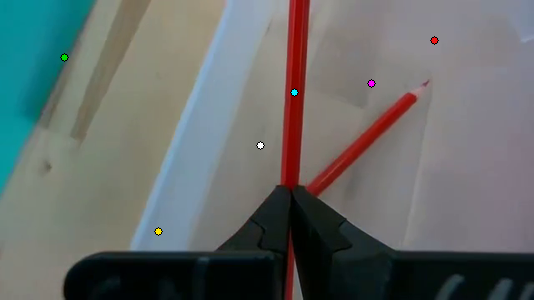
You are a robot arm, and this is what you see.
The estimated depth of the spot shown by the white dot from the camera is 151 mm.
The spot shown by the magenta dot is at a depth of 167 mm.
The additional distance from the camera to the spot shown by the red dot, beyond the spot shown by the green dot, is 40 mm.
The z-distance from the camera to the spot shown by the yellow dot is 136 mm.
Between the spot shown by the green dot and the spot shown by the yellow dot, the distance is 102 mm.
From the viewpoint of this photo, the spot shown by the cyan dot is 95 mm away.
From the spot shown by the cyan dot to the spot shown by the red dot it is 143 mm.
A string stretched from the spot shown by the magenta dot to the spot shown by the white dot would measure 80 mm.
